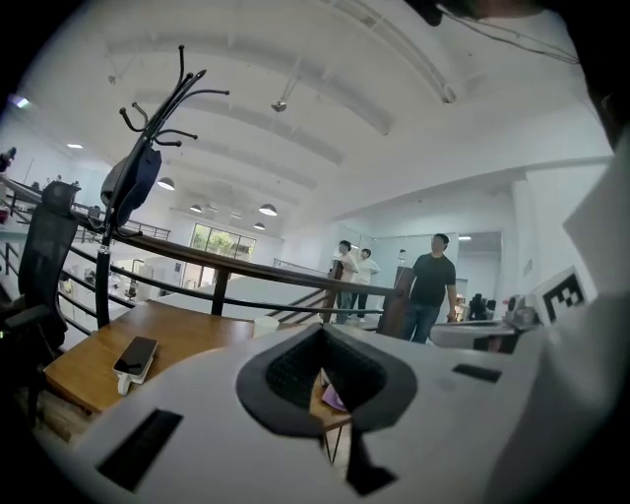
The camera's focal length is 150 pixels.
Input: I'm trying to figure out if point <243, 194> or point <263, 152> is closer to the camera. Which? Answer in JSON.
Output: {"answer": "point <263, 152>"}
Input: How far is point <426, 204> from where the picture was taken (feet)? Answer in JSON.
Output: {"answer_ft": 9.8}
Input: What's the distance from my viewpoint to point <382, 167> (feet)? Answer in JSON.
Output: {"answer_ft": 6.8}
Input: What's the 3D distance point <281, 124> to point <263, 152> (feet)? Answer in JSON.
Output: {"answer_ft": 3.4}
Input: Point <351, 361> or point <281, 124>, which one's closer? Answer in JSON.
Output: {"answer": "point <351, 361>"}
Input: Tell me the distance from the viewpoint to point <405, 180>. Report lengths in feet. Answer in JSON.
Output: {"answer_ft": 5.4}
